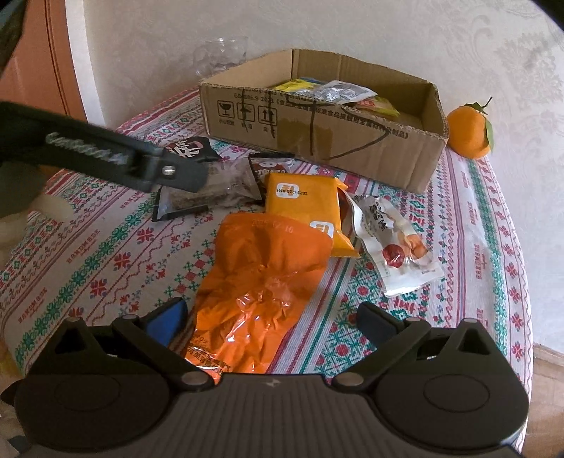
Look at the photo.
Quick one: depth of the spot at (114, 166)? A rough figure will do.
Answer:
Approx. 94 mm
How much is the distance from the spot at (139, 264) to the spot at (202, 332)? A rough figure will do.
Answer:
Approx. 82 mm
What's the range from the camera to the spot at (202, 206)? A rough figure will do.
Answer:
Approx. 210 mm
